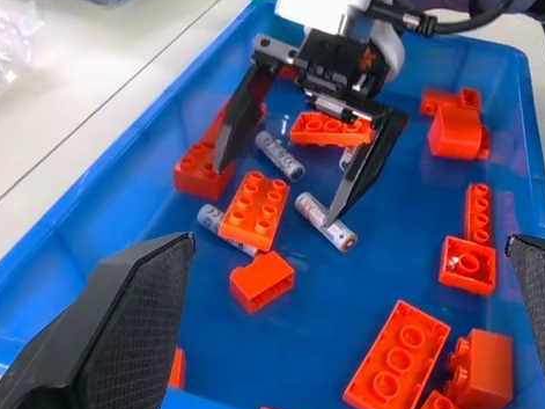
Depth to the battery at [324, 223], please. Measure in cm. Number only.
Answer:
27
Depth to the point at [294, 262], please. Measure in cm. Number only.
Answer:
27
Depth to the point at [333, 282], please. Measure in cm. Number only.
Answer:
26
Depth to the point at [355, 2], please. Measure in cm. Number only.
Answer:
22
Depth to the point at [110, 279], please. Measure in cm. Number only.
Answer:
7
